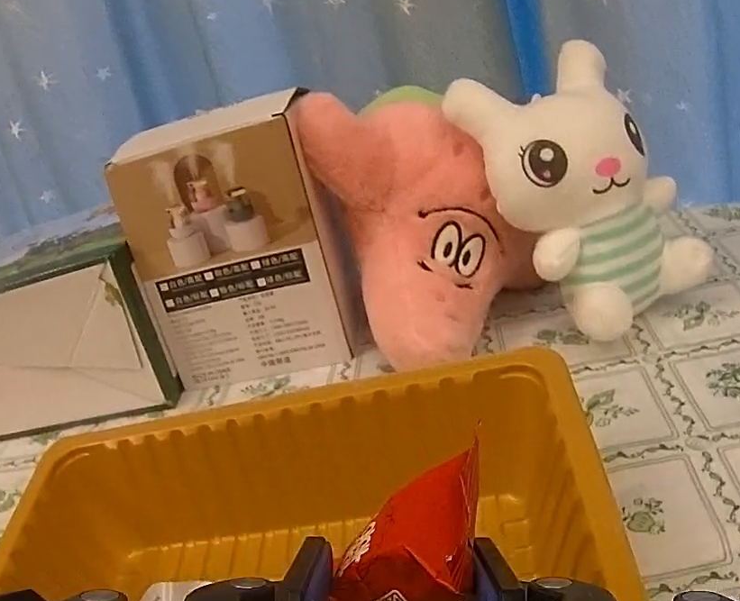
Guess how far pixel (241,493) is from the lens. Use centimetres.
32.5 cm

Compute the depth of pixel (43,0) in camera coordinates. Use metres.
0.708 m

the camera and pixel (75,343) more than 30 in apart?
no

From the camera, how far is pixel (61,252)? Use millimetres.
482 mm

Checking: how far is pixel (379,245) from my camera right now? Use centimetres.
45.7 cm

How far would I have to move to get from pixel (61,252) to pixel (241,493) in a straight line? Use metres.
0.270 m

